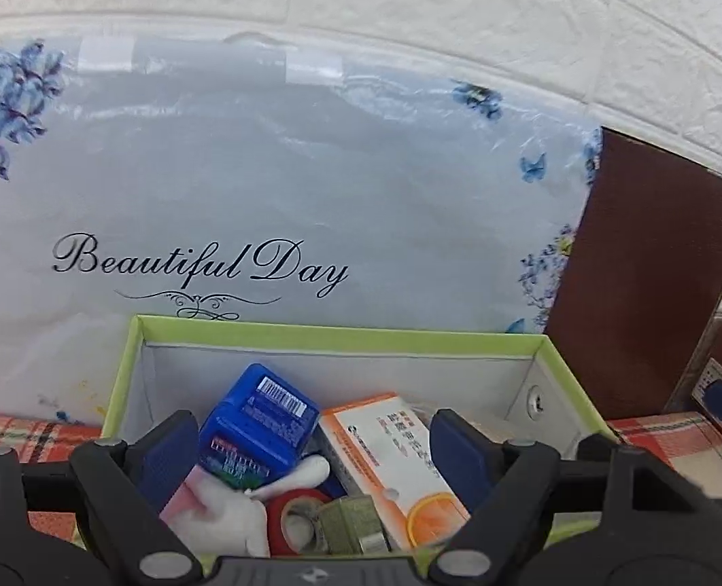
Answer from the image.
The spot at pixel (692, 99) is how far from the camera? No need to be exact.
Around 31 centimeters.

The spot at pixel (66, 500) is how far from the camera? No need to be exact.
Around 8 centimeters.

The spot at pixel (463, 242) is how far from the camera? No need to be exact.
Around 30 centimeters.

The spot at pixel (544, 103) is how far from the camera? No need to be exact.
Around 29 centimeters.

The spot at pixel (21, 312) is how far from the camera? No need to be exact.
Around 26 centimeters.

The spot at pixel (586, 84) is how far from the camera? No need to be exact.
Around 29 centimeters.

